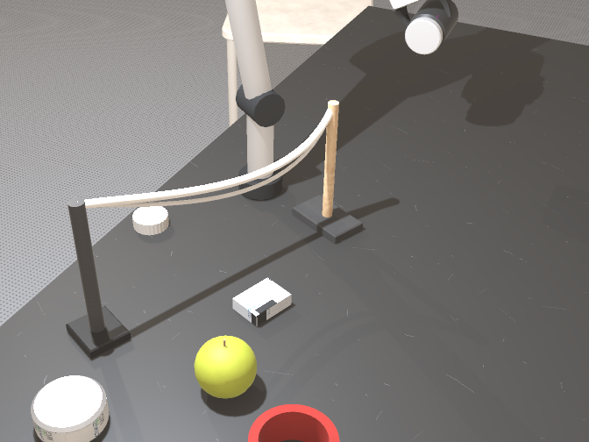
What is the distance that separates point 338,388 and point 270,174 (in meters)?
0.43

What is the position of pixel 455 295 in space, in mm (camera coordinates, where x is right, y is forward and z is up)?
(226, 1106, -104)

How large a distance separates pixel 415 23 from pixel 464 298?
46.2 cm

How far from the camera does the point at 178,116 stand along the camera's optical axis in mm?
2778

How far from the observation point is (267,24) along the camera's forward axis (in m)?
2.29

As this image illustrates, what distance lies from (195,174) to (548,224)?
1.923ft

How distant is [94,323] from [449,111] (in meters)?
0.86

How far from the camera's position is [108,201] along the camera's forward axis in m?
0.92

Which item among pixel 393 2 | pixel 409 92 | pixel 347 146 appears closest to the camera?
pixel 393 2

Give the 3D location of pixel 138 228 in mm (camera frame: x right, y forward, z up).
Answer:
(-242, 1201, -12)

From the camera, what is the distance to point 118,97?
2885 mm

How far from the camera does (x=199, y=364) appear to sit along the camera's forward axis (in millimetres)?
915

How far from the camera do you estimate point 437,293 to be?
3.637ft

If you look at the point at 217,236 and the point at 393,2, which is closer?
the point at 217,236

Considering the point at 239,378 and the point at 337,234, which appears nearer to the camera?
the point at 239,378

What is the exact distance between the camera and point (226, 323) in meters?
1.05

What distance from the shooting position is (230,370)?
0.90 metres
